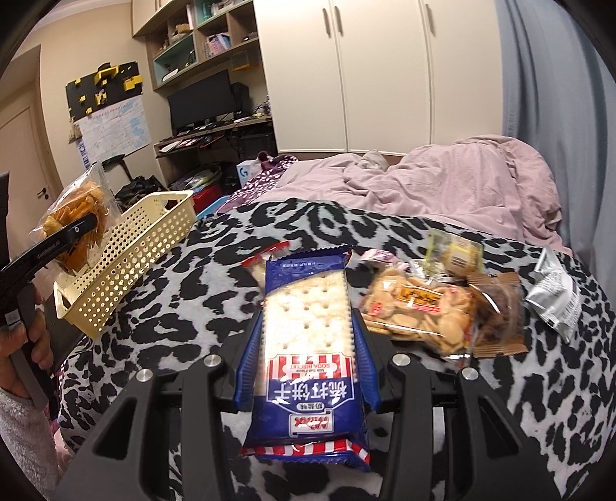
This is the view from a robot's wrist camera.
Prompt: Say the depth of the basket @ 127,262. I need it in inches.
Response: approx. 10.0 in

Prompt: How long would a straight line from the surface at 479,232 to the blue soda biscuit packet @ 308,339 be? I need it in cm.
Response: approx. 29.4 cm

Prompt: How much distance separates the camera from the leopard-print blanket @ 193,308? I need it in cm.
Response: approx. 22.0 cm

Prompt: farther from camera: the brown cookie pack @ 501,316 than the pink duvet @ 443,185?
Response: no

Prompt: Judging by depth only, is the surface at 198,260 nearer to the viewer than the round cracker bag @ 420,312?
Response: no

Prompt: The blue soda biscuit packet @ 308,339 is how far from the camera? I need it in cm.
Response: approx. 10.3 cm

